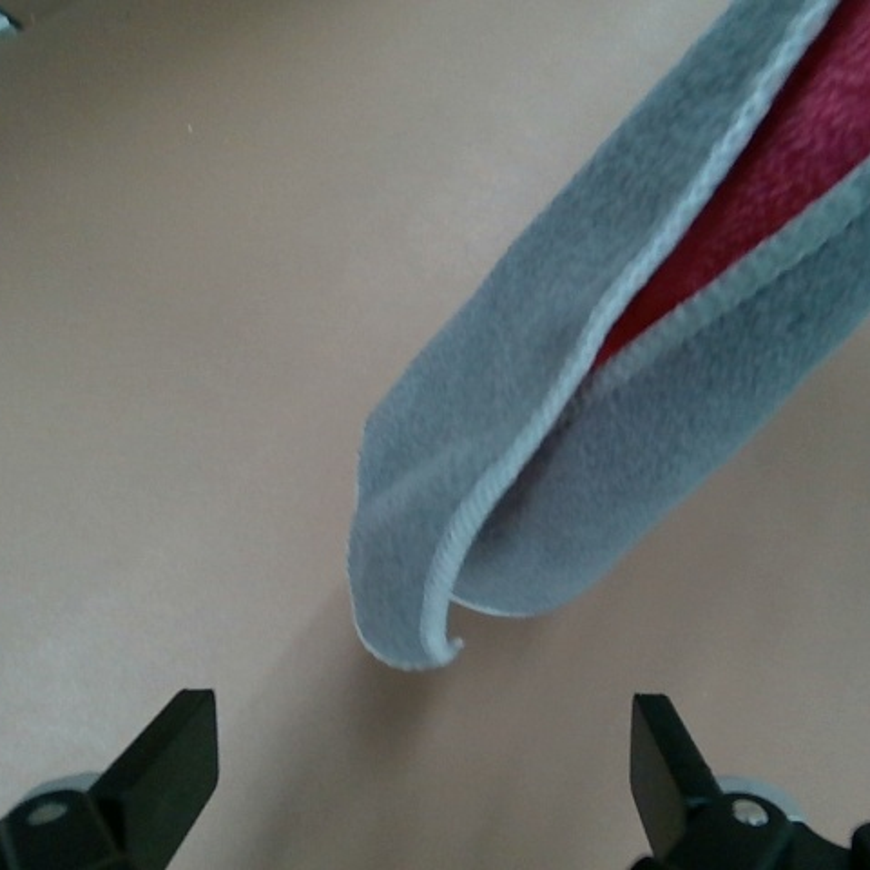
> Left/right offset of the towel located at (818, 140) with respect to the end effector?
right by 6.7 centimetres
